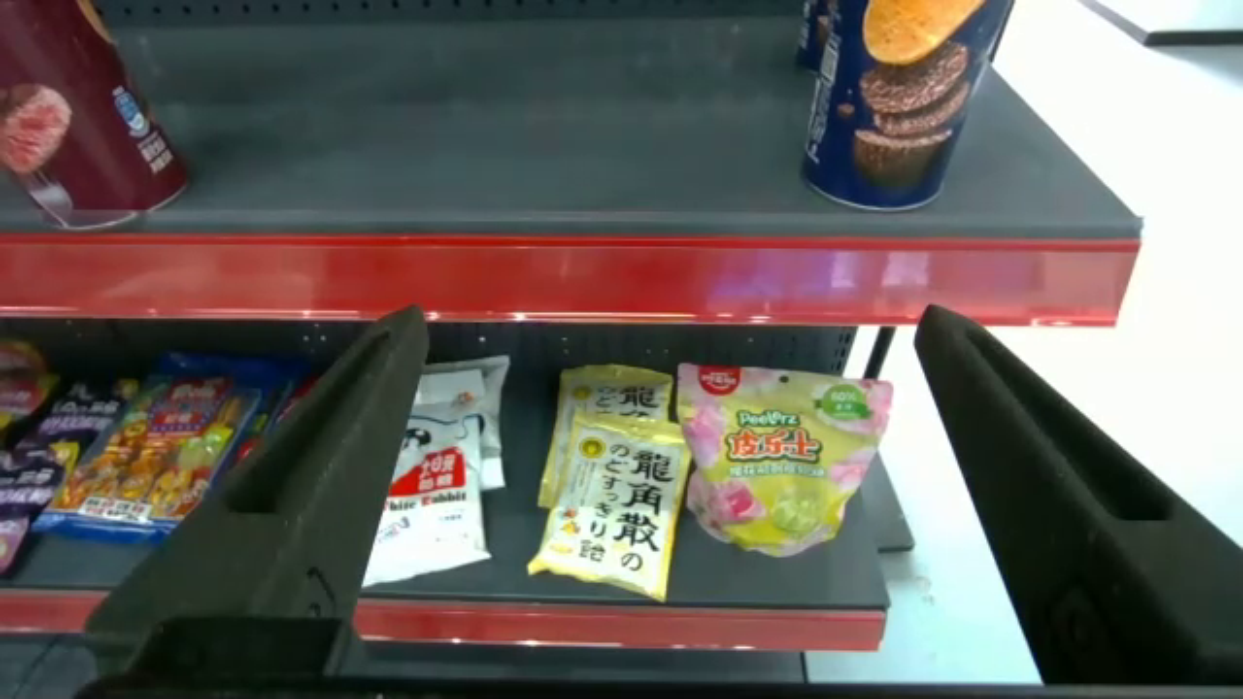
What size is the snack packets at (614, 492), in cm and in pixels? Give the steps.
Physical size ~ 18.1 cm
Opposite edges: (596, 581), (630, 419)
Size in the image = sqrt((630 - 596)**2 + (581 - 419)**2) = 166 px
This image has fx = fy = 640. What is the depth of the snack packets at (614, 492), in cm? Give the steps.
Depth = focal length * physical size / size in the image = 640 * 18.1 / 166 = 69.8 cm
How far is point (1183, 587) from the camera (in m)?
0.069
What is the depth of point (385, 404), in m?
0.105
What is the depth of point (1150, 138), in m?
2.285
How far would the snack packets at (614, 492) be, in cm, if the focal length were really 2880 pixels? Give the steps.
Depth = focal length * physical size / size in the image = 2880 * 18.1 / 166 = 314.0 cm
